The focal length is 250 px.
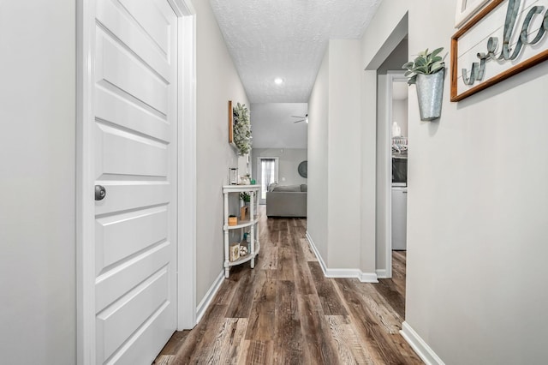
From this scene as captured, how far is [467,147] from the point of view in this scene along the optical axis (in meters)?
1.12

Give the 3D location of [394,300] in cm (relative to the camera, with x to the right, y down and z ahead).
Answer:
(103, 101, 217)

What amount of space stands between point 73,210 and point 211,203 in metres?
1.40

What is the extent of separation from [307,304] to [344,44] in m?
2.56

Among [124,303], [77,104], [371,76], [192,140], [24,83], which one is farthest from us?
[371,76]

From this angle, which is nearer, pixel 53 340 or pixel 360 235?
pixel 53 340

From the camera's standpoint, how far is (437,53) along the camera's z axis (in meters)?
1.26

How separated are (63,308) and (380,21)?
2.68 meters

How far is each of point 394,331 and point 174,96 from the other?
2.12 meters

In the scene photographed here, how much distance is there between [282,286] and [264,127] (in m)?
8.01

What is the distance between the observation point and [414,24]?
1.57 metres

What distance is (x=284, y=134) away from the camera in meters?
10.2

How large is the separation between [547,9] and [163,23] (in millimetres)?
1699

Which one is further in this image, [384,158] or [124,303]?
[384,158]

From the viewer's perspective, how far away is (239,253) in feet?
9.46

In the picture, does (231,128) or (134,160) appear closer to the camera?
(134,160)

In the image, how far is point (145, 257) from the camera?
1.29 m

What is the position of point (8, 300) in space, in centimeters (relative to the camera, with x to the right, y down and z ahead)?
(-64, 28, 61)

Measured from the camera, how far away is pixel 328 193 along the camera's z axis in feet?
8.96

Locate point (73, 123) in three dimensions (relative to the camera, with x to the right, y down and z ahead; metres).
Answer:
(-0.64, -0.19, 0.81)

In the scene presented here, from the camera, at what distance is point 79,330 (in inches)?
33.1

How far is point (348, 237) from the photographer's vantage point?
8.84 ft

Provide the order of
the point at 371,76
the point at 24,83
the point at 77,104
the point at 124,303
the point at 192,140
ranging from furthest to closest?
1. the point at 371,76
2. the point at 192,140
3. the point at 124,303
4. the point at 77,104
5. the point at 24,83
